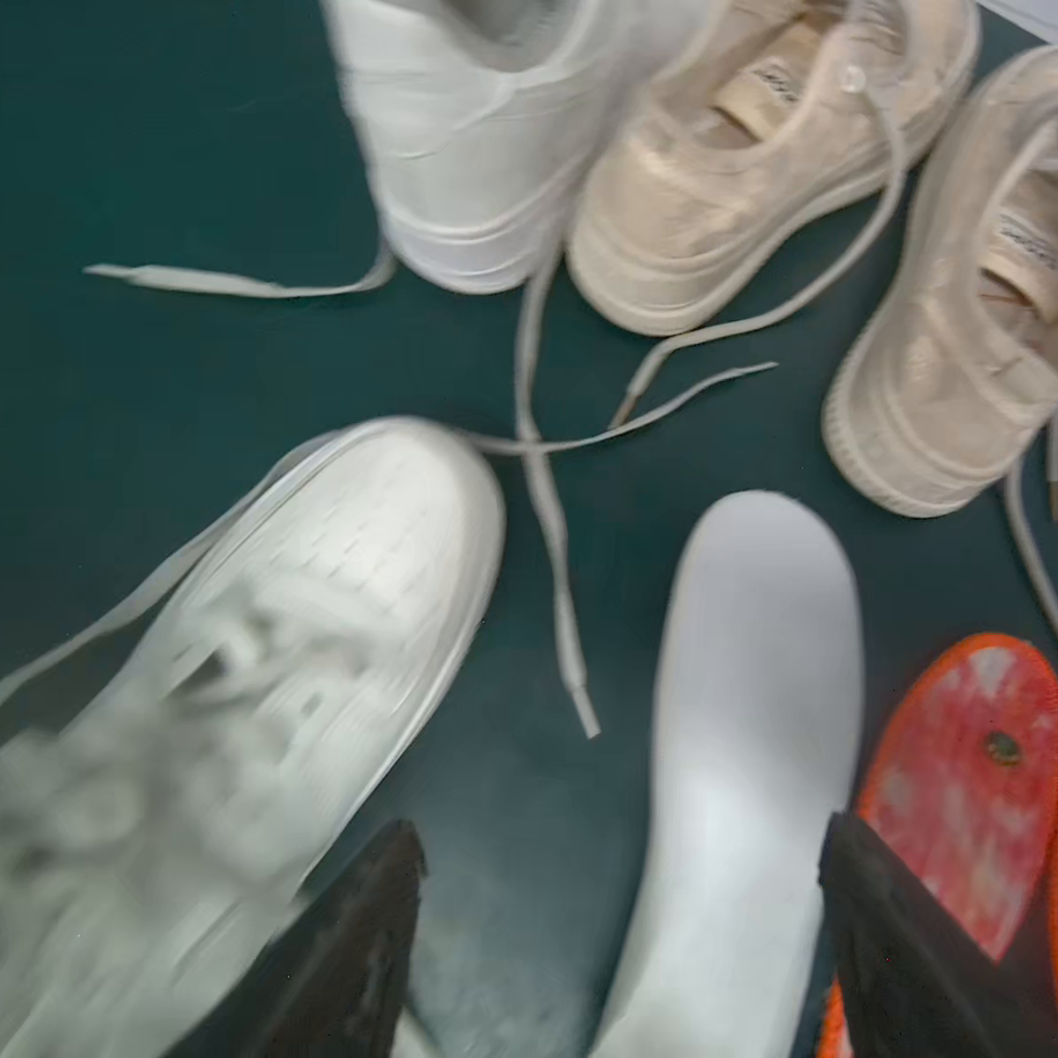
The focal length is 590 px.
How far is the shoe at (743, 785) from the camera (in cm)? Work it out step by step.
Actual size: about 7.5 cm
Opposite edges: (652, 770), (845, 803)
Apparent size = sqrt((845 - 652)^2 + (803 - 770)^2) = 196 px
Distance = focal length * actual size / apparent size = 590 * 7.5 / 196 = 22.6 cm
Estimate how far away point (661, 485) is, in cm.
27.3
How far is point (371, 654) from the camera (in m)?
0.184
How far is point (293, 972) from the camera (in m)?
0.063
